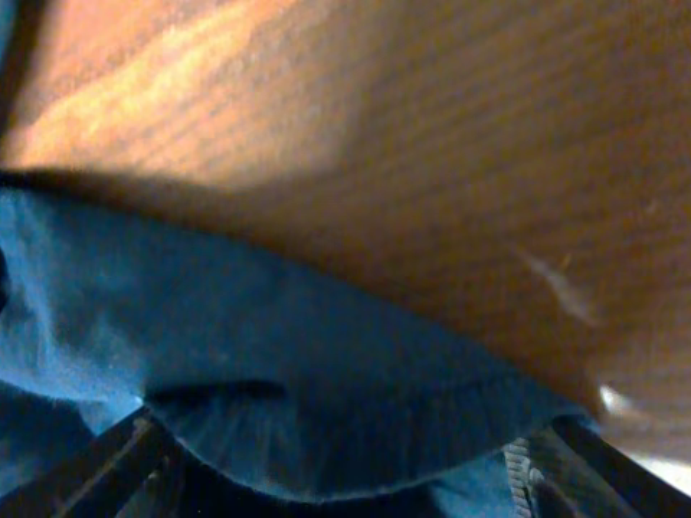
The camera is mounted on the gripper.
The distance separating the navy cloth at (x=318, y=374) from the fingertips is 1.2 cm.
